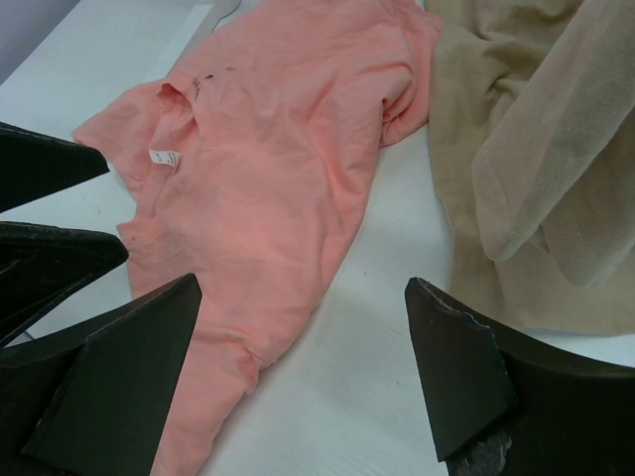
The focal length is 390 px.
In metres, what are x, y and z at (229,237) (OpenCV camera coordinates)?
(-0.076, -0.006, 0.338)

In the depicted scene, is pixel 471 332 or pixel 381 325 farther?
pixel 381 325

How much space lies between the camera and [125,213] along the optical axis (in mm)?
402

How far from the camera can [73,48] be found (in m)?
0.55

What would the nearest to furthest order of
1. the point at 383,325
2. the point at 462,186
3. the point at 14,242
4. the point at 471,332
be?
1. the point at 471,332
2. the point at 14,242
3. the point at 383,325
4. the point at 462,186

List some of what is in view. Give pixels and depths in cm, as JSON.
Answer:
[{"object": "t-shirt", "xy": [268, 170], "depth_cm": 36.0}]

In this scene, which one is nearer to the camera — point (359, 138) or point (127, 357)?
point (127, 357)

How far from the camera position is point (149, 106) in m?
0.42

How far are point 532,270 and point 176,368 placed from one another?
237 mm

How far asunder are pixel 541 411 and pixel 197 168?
1.190 ft

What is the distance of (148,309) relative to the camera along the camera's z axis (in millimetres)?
108

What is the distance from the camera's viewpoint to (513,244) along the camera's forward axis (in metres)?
0.16

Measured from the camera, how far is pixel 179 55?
18.09 inches

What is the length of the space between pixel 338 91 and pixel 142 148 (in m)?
0.22

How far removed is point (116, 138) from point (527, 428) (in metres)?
0.46

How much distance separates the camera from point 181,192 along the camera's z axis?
0.37 metres

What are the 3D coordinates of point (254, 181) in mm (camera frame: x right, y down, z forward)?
(-58, -57, 359)

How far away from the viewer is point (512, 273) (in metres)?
0.26
